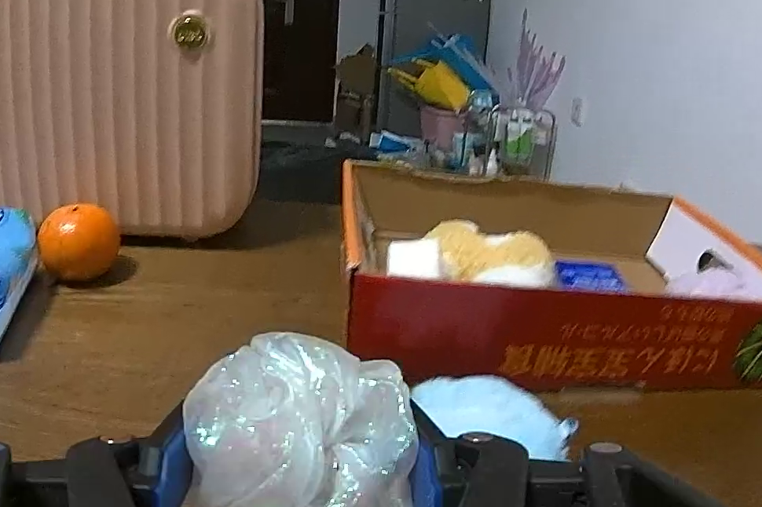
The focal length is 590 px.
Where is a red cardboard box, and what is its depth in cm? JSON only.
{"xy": [645, 337], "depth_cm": 29.8}
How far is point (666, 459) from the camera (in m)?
0.262
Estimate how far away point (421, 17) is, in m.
2.754
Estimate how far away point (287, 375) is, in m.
0.128
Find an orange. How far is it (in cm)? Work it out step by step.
Location: (77, 242)
Edges: (79, 204), (79, 282)
Size in the image = 282 - 204 = 78 px
Real size: about 5.8 cm
Distance = focal length * real size / size in the image = 590 * 5.8 / 78 = 43.9 cm
